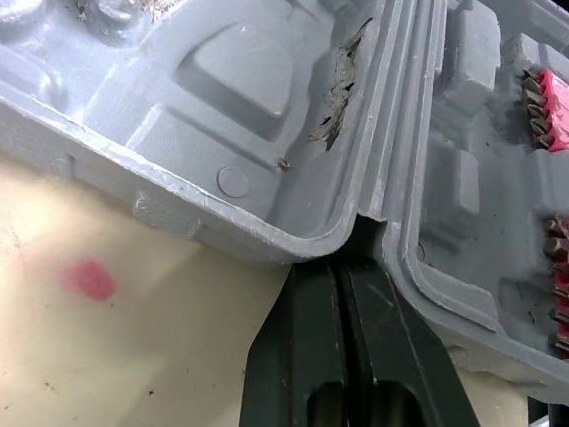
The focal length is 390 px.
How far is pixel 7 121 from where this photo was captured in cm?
6.7

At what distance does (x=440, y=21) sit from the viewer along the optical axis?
0.14 meters

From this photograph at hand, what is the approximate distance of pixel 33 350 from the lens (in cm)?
6.7

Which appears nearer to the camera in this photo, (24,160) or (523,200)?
(24,160)

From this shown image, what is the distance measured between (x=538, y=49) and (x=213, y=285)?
0.572ft

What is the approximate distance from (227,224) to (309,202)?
0.02 metres

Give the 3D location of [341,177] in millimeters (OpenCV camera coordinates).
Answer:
(13, -8, 87)

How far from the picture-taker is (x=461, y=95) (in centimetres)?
13.3

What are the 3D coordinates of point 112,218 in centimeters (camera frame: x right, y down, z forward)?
(-3.5, 0.1, 8.1)

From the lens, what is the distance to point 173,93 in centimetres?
9.6

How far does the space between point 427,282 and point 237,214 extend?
4.1 centimetres

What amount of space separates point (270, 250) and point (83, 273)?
0.120 feet

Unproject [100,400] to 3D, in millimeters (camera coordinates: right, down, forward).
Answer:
(-32, 33, 68)

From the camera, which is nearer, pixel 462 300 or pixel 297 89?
pixel 462 300

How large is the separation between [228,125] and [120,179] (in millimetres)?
35

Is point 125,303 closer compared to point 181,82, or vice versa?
point 125,303

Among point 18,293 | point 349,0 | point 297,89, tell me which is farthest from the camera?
point 349,0

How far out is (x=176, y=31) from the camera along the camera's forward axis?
0.10m

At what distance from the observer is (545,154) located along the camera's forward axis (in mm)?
136

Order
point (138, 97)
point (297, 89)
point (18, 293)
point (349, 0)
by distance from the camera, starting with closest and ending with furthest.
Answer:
point (18, 293)
point (138, 97)
point (297, 89)
point (349, 0)

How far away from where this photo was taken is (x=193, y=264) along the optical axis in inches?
3.30

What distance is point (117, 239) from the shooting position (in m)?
0.08

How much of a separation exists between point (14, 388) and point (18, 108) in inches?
1.78
